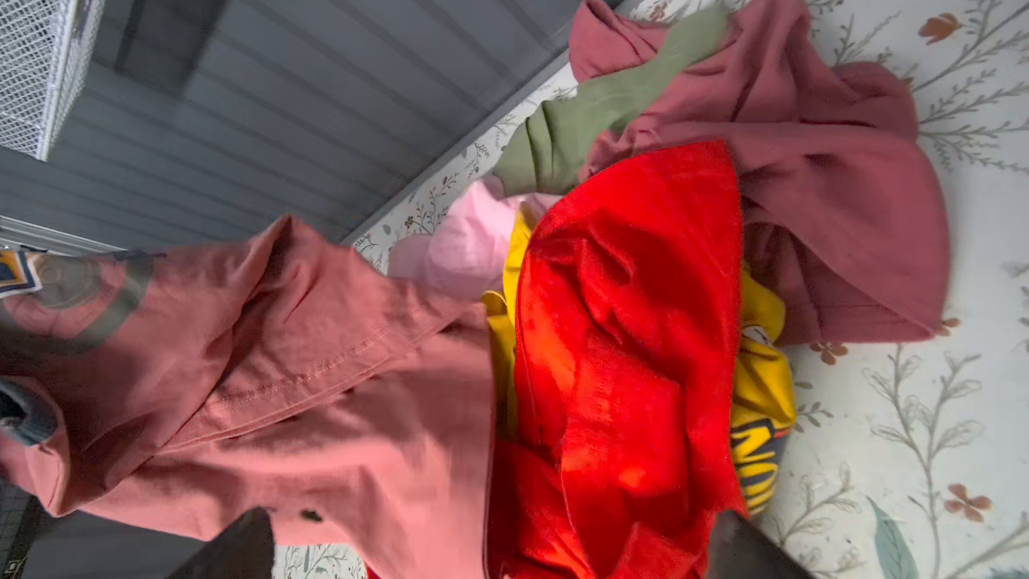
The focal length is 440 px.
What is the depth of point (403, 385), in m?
0.277
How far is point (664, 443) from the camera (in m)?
0.194
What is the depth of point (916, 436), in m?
0.209
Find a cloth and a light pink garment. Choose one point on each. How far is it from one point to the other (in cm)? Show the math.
Cloth: pixel (847, 225), depth ≈ 22.3 cm
Light pink garment: pixel (456, 257), depth ≈ 39.5 cm
Offset in the image plane ≈ 21.4 cm
Depth offset = 39.5 - 22.3 = 17.2 cm
Straight-line distance = √(offset in the image plane² + depth offset²) = √(21.4² + 17.2²) = 27.5 cm
